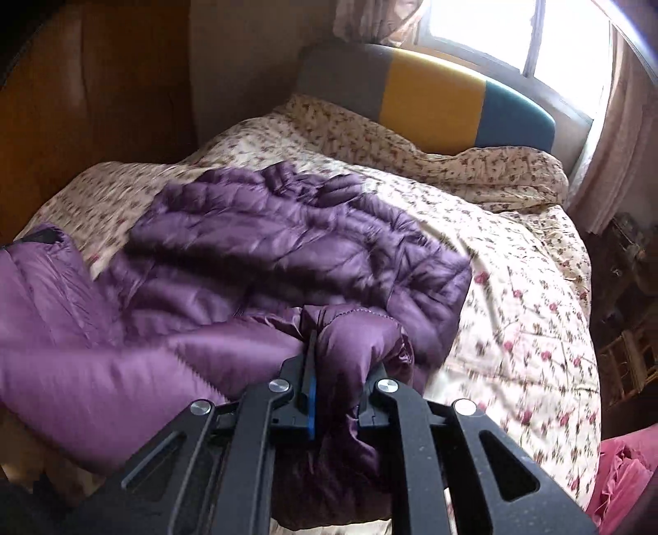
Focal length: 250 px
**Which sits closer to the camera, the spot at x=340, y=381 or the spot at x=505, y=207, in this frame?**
The spot at x=340, y=381 is nearer the lens.

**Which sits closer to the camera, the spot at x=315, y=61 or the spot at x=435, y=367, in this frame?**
The spot at x=435, y=367 is nearer the lens.

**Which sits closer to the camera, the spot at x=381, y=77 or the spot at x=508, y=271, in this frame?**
The spot at x=508, y=271 is nearer the lens.

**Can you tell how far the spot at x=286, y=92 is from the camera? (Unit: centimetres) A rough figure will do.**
111 centimeters or so.

